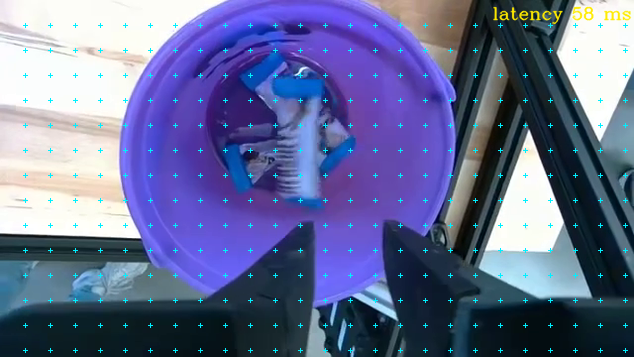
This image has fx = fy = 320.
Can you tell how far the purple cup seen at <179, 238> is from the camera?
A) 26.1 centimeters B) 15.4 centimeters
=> B
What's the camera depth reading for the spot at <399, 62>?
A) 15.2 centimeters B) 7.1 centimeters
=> A
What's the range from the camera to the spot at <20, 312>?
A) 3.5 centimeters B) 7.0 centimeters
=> A
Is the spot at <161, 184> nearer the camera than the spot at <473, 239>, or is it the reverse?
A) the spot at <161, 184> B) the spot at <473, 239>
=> A
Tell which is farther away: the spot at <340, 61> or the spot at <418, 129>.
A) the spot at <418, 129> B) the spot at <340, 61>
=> B
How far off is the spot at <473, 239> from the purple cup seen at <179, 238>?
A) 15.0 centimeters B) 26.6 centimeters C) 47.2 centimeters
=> B
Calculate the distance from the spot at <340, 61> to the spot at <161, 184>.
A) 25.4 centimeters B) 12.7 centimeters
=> B
